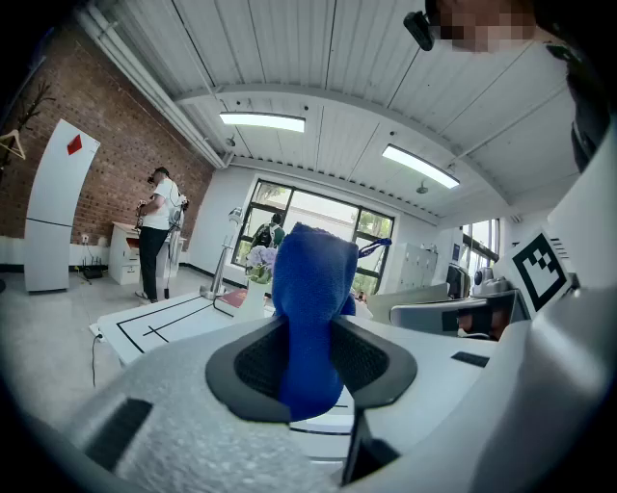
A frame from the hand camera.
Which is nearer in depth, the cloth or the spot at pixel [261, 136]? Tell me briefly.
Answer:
The cloth is closer.
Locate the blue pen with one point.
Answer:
I can't find the blue pen in this picture.
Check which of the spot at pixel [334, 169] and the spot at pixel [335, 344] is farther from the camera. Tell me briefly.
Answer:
The spot at pixel [334, 169] lies farther out.
